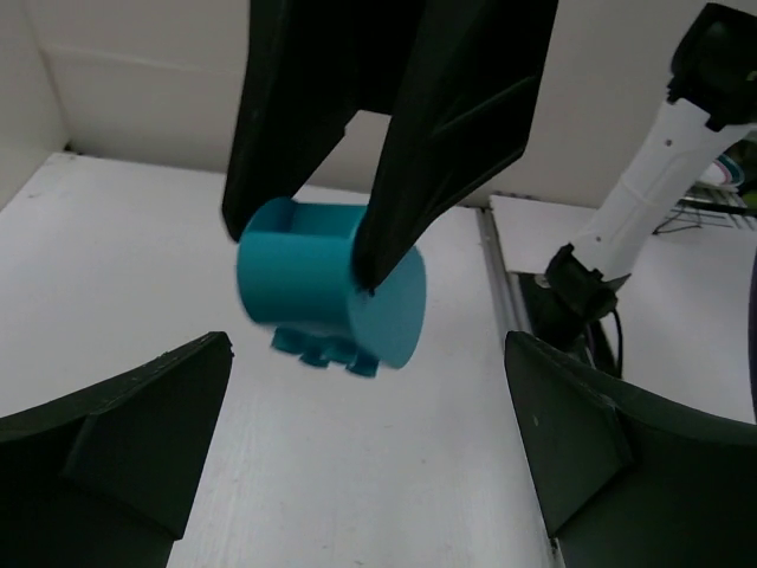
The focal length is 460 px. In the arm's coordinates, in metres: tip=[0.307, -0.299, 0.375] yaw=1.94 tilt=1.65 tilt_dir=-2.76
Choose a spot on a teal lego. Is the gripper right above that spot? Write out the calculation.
Teal lego: at (301, 290)
Going straight down, the gripper lands at: (363, 341)
Error right in the picture ≈ -0.020 m
Error up in the picture ≈ -0.015 m (measured in the arm's xy plane; from this camera angle, the point appears above the landing spot)
Picture right, in the arm's axes = (cos(yaw), sin(yaw)) = (cos(1.94), sin(1.94)) = (-0.361, 0.933)
Picture up, in the arm's axes = (-sin(yaw), cos(yaw)) = (-0.933, -0.361)
Move = error right × picture right + error up × picture up = -0.020 × (-0.361, 0.933) + (-0.015) × (-0.933, -0.361) = (0.021, -0.013) m
New position = tip + move = (0.307, -0.299) + (0.021, -0.013) = (0.328, -0.312) m
Length of the move = √(0.021² + (-0.013)²) = 0.025 m
Lined up (within 0.02 m)? 0.025 ≥ 0.02, so no
